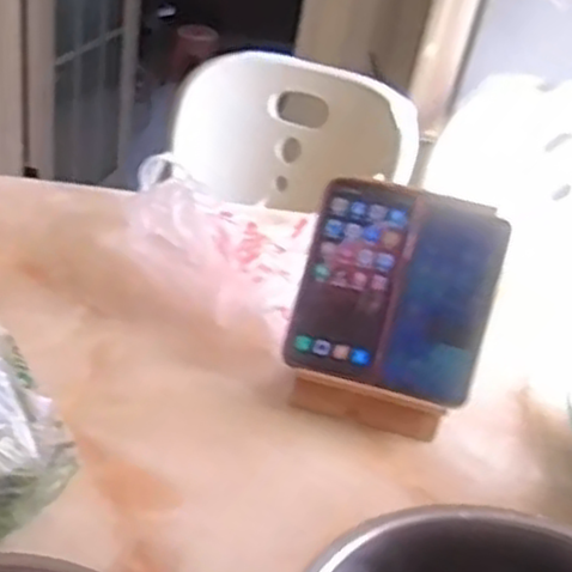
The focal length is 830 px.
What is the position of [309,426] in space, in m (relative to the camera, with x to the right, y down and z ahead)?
(0.019, 0.121, 0.712)

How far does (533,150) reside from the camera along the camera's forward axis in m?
1.498

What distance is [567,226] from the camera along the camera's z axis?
146.4 centimetres

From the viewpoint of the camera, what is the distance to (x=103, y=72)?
2851 millimetres

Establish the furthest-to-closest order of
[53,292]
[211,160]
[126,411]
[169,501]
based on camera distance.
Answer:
[211,160], [53,292], [126,411], [169,501]

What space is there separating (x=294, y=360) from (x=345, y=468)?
0.105 metres

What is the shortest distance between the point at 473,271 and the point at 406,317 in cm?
6.3

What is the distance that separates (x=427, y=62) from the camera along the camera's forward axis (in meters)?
1.435

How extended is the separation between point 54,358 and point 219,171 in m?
0.769

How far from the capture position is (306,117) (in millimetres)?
1413

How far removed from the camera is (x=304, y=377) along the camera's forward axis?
28.16 inches

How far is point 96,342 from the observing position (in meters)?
0.769

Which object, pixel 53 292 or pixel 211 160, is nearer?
pixel 53 292

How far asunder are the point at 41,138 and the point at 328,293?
6.018 ft

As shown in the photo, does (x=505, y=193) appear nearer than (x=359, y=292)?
No

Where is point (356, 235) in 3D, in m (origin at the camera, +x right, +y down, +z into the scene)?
(0.056, -0.039, 0.740)

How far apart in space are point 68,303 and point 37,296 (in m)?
0.033

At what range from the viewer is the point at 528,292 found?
148.9cm

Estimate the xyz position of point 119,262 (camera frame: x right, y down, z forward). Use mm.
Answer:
(-185, -25, 922)

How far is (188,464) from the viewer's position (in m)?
0.639

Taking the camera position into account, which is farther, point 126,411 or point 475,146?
point 475,146

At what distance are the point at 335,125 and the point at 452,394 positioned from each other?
0.772m

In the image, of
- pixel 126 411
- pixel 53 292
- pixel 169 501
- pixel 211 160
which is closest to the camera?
pixel 169 501
